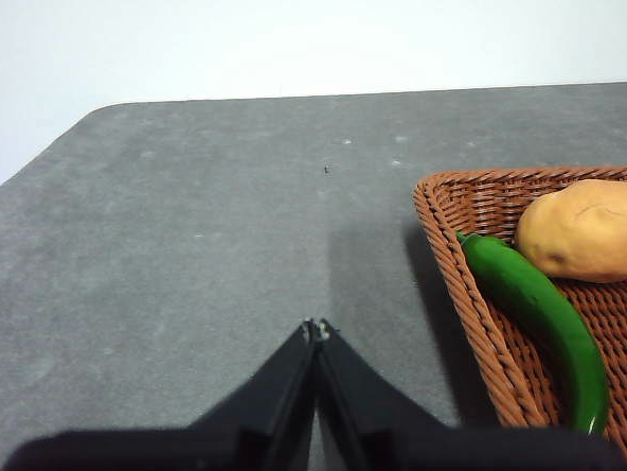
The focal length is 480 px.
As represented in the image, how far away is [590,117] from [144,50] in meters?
0.62

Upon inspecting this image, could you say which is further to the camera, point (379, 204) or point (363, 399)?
point (379, 204)

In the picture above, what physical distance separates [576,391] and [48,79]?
0.78m

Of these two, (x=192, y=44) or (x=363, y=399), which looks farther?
(x=192, y=44)

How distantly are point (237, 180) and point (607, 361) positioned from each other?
1.174 feet

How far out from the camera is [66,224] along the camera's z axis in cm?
43.2

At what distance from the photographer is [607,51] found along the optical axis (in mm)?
738

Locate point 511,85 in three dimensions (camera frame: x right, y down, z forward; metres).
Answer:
(0.310, -0.235, 0.759)

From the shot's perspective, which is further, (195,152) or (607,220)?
(195,152)

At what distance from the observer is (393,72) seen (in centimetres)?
73.9

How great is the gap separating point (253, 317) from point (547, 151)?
1.312 ft

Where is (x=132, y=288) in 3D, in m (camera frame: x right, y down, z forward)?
(-0.131, 0.038, 0.350)

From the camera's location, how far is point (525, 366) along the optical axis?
261 mm

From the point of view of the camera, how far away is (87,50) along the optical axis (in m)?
0.70

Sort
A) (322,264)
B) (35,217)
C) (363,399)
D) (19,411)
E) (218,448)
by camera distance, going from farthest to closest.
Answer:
1. (35,217)
2. (322,264)
3. (19,411)
4. (363,399)
5. (218,448)

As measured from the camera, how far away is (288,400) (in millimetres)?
87

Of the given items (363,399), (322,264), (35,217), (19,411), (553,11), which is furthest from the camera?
(553,11)

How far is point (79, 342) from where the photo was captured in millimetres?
305

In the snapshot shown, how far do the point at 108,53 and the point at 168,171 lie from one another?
11.90 inches

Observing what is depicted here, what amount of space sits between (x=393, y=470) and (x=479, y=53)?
77.7 cm

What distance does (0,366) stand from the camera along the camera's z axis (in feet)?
0.95

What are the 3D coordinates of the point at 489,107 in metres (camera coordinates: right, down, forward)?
(0.245, -0.177, 0.671)

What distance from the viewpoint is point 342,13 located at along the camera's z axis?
0.69 m
